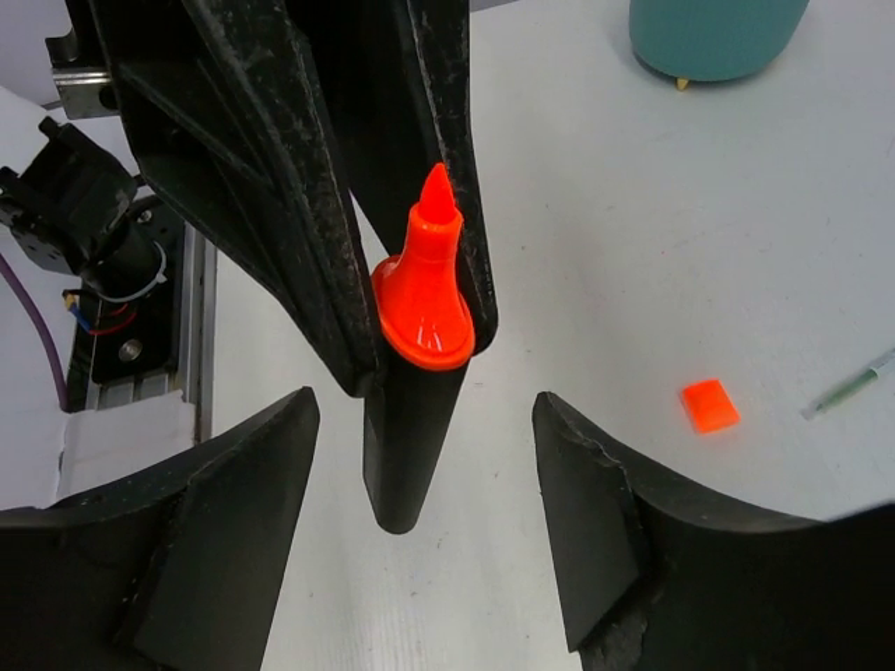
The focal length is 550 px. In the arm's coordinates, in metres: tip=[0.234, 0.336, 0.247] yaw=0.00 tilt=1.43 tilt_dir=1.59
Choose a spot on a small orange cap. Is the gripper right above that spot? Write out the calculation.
Small orange cap: pixel (424, 313)
Where the gripper would land: (424, 404)
Offset right in the picture ≈ 0.010 m
Offset up in the picture ≈ -0.013 m, ignoring height (the point only appears above the landing spot because of the viewpoint)
Picture right, in the arm's axes = (cos(yaw), sin(yaw)) = (cos(0.00), sin(0.00)) = (1.000, 0.000)
Picture up, in the arm's axes = (-sin(yaw), cos(yaw)) = (0.000, 1.000)
Move = offset right * picture right + offset up * picture up = 0.010 * (1.000, 0.000) + (-0.013) * (0.000, 1.000) = (0.010, -0.013) m
New position = tip + move = (0.234, 0.336) + (0.010, -0.013) = (0.244, 0.323) m
Distance to move = sqrt(0.010^2 + (-0.013)^2) = 0.016 m
Lined up (within 0.02 m)? 0.016 < 0.02, so yes
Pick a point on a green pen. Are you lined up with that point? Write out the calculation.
Green pen: pixel (846, 392)
Where the gripper would land: (424, 404)
Offset right in the picture ≈ 0.242 m
Offset up in the picture ≈ 0.096 m
Picture right, in the arm's axes = (cos(yaw), sin(yaw)) = (cos(0.00), sin(0.00)) = (1.000, 0.000)
Picture up, in the arm's axes = (-sin(yaw), cos(yaw)) = (0.000, 1.000)
Move = offset right * picture right + offset up * picture up = 0.242 * (1.000, 0.000) + 0.096 * (0.000, 1.000) = (0.242, 0.096) m
New position = tip + move = (0.234, 0.336) + (0.242, 0.096) = (0.476, 0.432) m
Distance to move = sqrt(0.242^2 + 0.096^2) = 0.260 m
Lined up (within 0.02 m)? 0.260 >= 0.02, so no
